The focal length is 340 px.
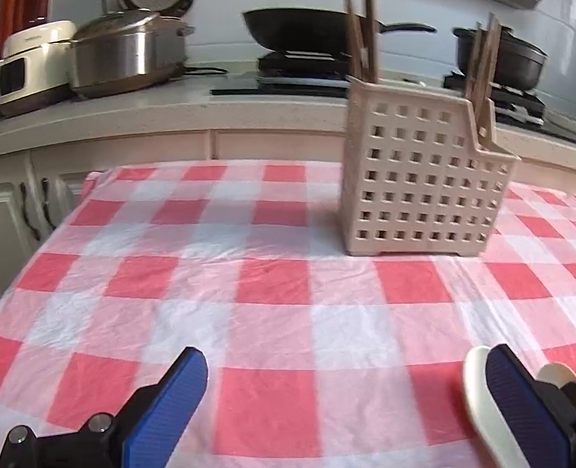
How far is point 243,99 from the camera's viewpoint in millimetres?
474

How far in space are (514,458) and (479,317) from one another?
12.3cm

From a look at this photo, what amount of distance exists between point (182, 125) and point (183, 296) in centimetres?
30.7

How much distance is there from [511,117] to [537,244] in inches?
18.37

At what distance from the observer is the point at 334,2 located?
85.6cm

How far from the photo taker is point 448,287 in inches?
10.29

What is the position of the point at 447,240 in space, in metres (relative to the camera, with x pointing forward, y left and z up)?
(0.292, -0.146, -0.005)

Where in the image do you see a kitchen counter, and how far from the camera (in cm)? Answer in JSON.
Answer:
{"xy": [127, 123], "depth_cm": 46.6}

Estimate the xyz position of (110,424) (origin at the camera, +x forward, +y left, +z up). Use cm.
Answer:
(7.1, 4.9, -4.8)

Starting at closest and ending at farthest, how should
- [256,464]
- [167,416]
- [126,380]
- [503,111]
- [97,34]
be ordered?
[167,416], [256,464], [126,380], [97,34], [503,111]

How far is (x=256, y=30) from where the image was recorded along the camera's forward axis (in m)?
0.621

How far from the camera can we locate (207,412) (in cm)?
17.0

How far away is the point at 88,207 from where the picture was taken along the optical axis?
1.271ft

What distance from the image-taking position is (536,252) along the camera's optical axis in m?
0.314

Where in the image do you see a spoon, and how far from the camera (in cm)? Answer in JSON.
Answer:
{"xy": [482, 406], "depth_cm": 15.4}

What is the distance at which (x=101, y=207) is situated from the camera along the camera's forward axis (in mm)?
384

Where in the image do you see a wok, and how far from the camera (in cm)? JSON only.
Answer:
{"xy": [310, 28], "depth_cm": 57.6}

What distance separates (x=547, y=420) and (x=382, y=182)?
22.2 cm

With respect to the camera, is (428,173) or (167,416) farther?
(428,173)

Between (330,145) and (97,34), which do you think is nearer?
(330,145)
